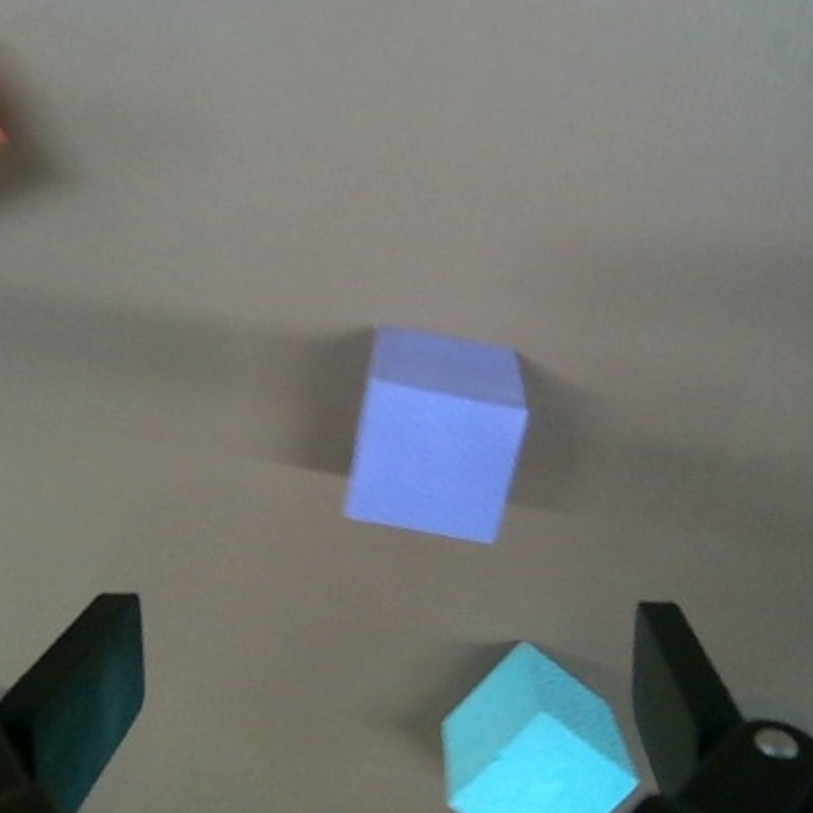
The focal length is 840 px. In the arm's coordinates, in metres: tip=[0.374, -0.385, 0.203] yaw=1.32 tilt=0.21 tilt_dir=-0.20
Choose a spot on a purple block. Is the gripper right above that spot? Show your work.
Purple block: at (436, 432)
Where the gripper would land: (409, 371)
Error right in the image ≈ 0.010 m
Error up in the image ≈ -0.021 m
Image right, in the arm's axes = (cos(yaw), sin(yaw)) = (cos(1.32), sin(1.32)) = (0.248, 0.969)
Image up, in the arm's axes = (-sin(yaw), cos(yaw)) = (-0.969, 0.248)
Move = error right × image right + error up × image up = 0.010 × (0.248, 0.969) + (-0.021) × (-0.969, 0.248) = (0.023, 0.004) m
Target = tip + move = (0.374, -0.385) + (0.023, 0.004) = (0.397, -0.381) m
Length of the move = √(0.023² + 0.004²) = 0.023 m
Lined up (within 0.02 m)? 0.023 ≥ 0.02, so no
